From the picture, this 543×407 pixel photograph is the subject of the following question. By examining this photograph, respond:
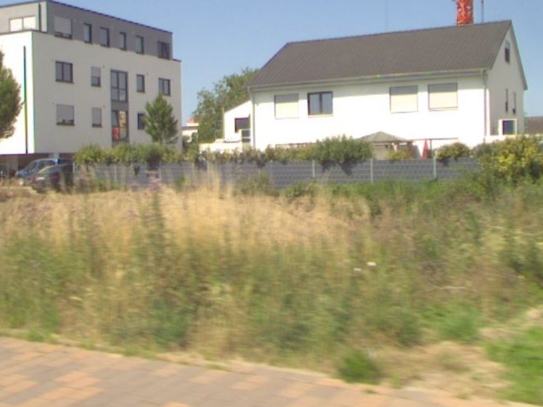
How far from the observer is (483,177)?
3009cm

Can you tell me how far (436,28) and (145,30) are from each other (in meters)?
24.3

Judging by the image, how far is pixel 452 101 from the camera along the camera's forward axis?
1721 inches

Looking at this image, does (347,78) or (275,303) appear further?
(347,78)

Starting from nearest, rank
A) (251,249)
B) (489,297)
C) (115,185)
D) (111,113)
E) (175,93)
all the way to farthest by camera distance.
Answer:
(251,249) → (489,297) → (115,185) → (111,113) → (175,93)

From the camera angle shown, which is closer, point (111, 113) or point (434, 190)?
point (434, 190)

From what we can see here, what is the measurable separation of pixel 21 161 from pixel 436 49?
110ft

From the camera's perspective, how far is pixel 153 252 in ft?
21.6

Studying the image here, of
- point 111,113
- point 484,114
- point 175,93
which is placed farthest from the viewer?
point 175,93

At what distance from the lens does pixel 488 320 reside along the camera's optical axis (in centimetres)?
765

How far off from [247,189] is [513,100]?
2303 centimetres

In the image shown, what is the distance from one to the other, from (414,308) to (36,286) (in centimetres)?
342

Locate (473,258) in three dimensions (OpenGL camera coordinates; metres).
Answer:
(2.19, -0.57, -9.01)

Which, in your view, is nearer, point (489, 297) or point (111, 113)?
point (489, 297)

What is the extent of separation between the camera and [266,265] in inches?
258

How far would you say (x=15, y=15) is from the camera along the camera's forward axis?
5298cm

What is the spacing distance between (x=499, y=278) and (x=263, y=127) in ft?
134

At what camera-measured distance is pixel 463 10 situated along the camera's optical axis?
6324cm

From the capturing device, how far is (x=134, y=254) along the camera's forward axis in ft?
21.4

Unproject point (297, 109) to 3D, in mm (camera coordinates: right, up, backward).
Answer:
(1466, 5371, -47480)

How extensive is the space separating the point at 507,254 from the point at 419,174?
2311 cm

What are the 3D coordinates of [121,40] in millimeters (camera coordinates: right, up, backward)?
(-11591, 12111, -60042)

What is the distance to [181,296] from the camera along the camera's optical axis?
6.29 metres
